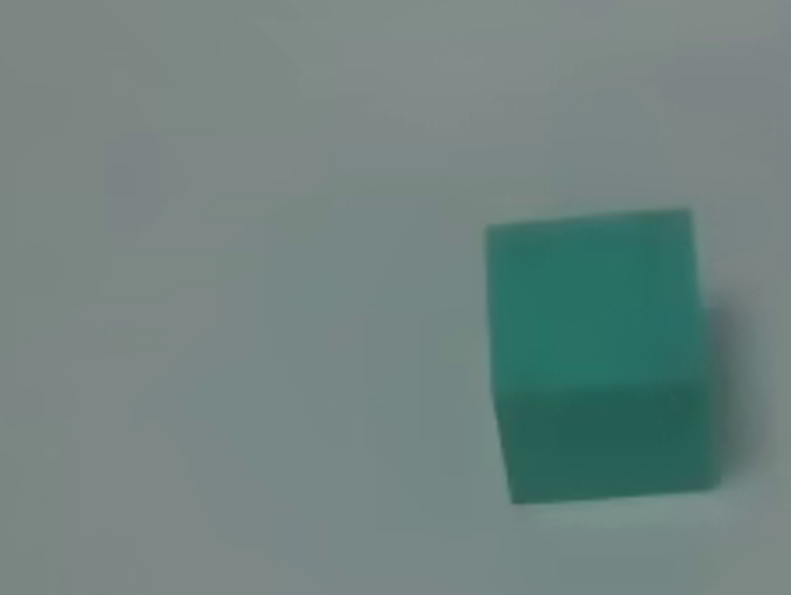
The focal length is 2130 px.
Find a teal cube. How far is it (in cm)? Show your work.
Pixel: (603, 379)
Edge pixels: (590, 220), (615, 495)
Size in pixels = sqrt((615 - 590)^2 + (495 - 220)^2) = 276 px
Real size ≈ 5.4 cm
Distance = focal length * real size / size in pixels = 2130 * 5.4 / 276 = 41.7 cm
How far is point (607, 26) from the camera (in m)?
0.498
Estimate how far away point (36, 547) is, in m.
0.429
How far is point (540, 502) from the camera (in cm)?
41.9
